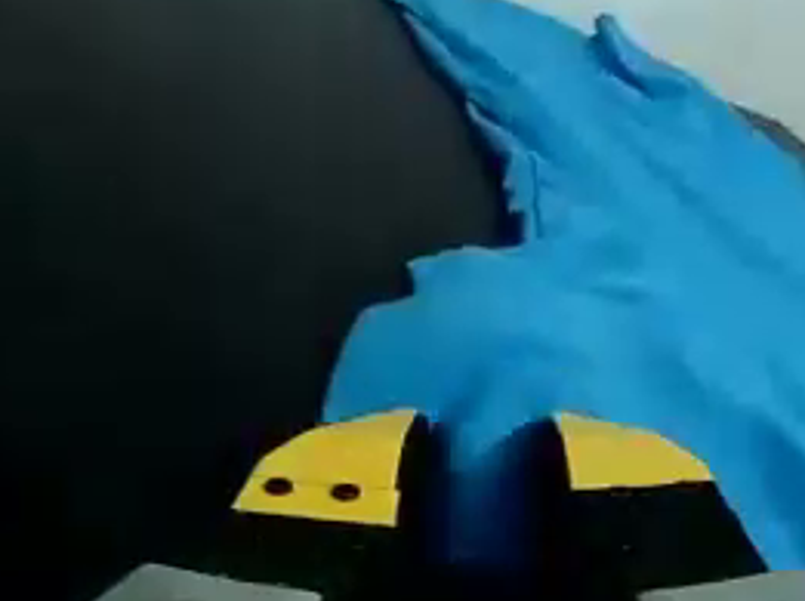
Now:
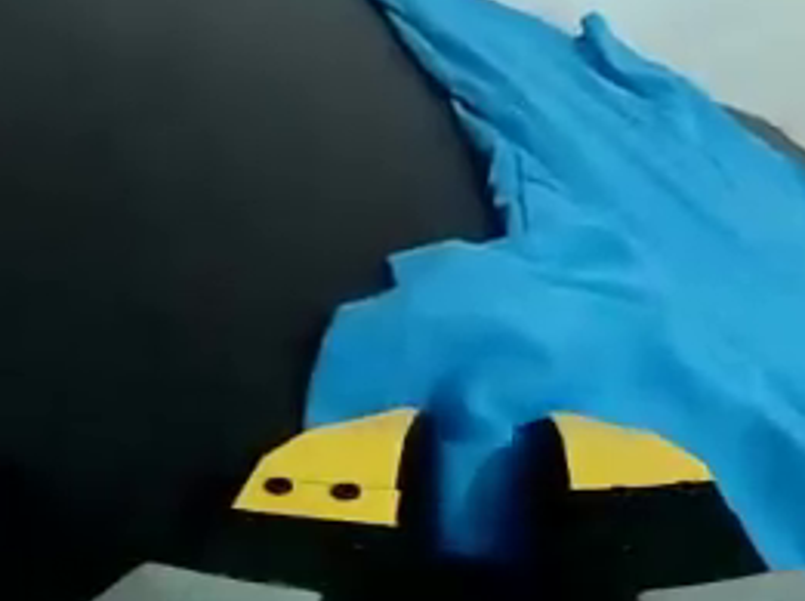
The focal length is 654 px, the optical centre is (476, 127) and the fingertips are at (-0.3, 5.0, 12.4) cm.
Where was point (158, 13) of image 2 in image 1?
[180, 19]
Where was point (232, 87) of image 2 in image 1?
[255, 97]
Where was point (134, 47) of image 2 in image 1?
[156, 56]
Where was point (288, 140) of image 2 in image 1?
[312, 152]
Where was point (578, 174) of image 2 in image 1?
[590, 177]
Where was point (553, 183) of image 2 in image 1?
[565, 186]
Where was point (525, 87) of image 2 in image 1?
[538, 90]
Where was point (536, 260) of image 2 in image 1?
[551, 266]
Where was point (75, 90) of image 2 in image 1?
[99, 102]
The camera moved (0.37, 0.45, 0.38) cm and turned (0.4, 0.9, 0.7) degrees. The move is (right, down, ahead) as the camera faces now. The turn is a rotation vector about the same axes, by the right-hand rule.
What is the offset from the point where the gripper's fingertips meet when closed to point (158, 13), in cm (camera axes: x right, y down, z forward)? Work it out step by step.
Match in image 1: (180, 19)
Lens distortion: too large to triangulate
Depth ≈ 26.9 cm
Right of the camera ≈ -14.4 cm
Down from the camera ≈ -5.2 cm
Offset = (right, down, depth) − fingertips = (-14.4, -5.2, 26.9) − (-0.3, 5.0, 12.4) = (-14.1, -10.2, 14.5) cm
Would the fingertips close on that exact spot? no
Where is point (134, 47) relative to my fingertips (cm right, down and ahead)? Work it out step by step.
Match in image 1: (156, 56)
Lens distortion: too large to triangulate
Depth ≈ 22.7 cm
Right of the camera ≈ -13.3 cm
Down from the camera ≈ -3.1 cm
Offset = (right, down, depth) − fingertips = (-13.3, -3.1, 22.7) − (-0.3, 5.0, 12.4) = (-13.0, -8.1, 10.3) cm
Would the fingertips close on that exact spot? no
